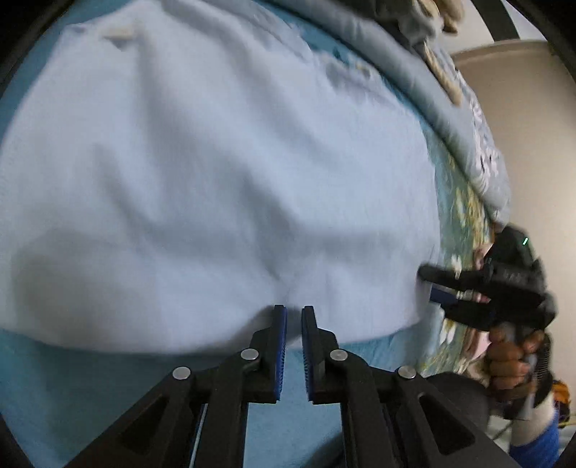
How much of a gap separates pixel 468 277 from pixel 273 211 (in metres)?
0.25

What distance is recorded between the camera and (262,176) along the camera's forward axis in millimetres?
112

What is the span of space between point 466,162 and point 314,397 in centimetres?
54.4

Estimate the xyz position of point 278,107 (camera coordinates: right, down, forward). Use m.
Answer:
(-0.008, -0.089, 0.116)

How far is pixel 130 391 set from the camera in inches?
3.13

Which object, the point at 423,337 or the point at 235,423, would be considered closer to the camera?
the point at 235,423

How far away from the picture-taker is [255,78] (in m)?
0.10

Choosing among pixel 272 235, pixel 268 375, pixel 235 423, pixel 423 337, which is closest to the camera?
pixel 235 423

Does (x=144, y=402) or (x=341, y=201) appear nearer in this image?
(x=144, y=402)

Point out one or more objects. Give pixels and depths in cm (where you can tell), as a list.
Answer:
- pale blue garment (216, 187): 10.1 cm
- grey-blue folded cloth (450, 90)
- blue patterned blanket (90, 396)

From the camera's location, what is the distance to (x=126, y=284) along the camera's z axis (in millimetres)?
81

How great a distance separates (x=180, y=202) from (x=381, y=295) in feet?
0.54

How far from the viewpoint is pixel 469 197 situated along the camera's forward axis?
1.413 ft

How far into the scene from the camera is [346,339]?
157mm

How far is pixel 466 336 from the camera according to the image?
1.401ft

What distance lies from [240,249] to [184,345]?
0.06 metres

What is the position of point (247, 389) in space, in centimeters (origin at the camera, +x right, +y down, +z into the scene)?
(-1.5, 4.7, 6.4)

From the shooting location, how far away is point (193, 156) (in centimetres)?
9.3
